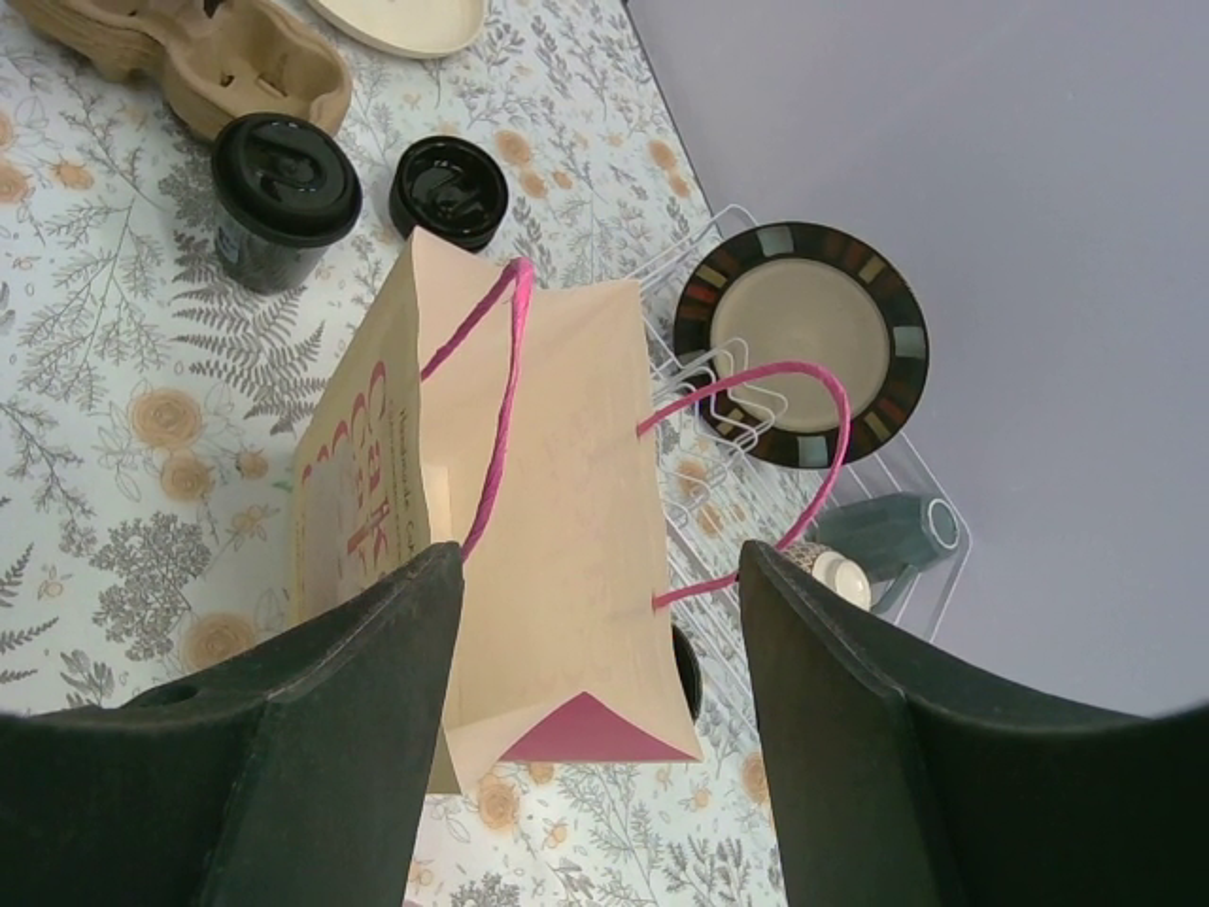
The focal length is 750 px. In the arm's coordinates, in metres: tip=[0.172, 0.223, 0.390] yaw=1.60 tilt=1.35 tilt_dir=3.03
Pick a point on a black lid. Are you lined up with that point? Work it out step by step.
Black lid: pixel (288, 180)
Where the gripper would land if it went straight down: (259, 718)
Gap right in the image ≈ -0.060 m, after correcting for the viewing angle (in raw pixels, the point is right of the landing spot)
Gap up in the image ≈ 0.294 m
Image right, in the arm's axes = (cos(yaw), sin(yaw)) = (cos(1.60), sin(1.60)) = (-0.029, 1.000)
Image up, in the arm's axes = (-sin(yaw), cos(yaw)) = (-1.000, -0.029)
Move = gap right * image right + gap up * image up = -0.060 * (-0.029, 1.000) + 0.294 * (-1.000, -0.029) = (-0.292, -0.069) m
Goal = tip + move = (0.172, 0.223) + (-0.292, -0.069) = (-0.120, 0.154) m
Distance to move = sqrt((-0.292)^2 + (-0.069)^2) = 0.300 m
Lined up (within 0.02 m)? 0.300 >= 0.02, so no
